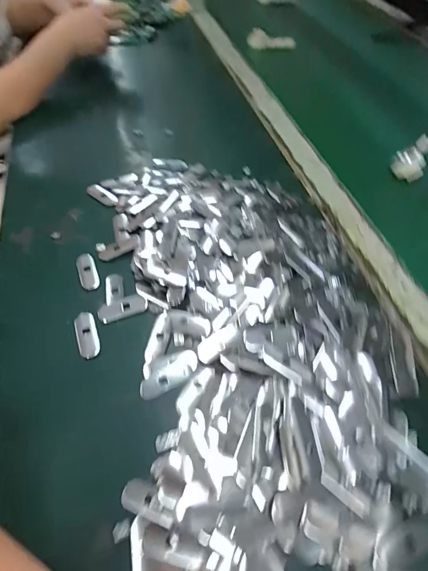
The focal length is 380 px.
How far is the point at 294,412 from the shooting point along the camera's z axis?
309 millimetres

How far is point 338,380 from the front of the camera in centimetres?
32.3

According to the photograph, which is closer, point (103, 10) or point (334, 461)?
point (334, 461)

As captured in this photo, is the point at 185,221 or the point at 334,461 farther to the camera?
the point at 185,221

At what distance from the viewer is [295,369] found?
33.5 cm

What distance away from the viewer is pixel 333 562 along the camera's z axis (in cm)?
25.8

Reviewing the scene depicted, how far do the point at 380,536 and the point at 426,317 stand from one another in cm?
19.9

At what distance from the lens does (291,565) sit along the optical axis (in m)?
0.26

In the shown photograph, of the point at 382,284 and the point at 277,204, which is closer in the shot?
the point at 382,284

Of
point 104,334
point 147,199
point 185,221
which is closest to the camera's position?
point 104,334

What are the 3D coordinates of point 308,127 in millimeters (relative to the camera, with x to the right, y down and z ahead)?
(274, -460, 1093)

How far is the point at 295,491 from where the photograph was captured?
0.927ft

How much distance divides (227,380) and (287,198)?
0.853 feet

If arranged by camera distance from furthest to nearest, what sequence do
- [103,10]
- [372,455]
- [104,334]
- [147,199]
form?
[103,10]
[147,199]
[104,334]
[372,455]

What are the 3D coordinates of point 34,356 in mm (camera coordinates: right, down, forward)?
(-177, 70, 371)

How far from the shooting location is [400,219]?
52.3 cm

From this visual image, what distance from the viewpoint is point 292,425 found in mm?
304

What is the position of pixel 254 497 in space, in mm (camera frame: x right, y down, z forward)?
(30, 157, 279)

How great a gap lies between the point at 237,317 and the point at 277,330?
41 mm

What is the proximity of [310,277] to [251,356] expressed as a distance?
113 mm

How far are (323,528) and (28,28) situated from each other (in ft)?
3.37

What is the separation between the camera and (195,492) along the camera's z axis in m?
0.28

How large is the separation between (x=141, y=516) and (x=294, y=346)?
0.18 meters
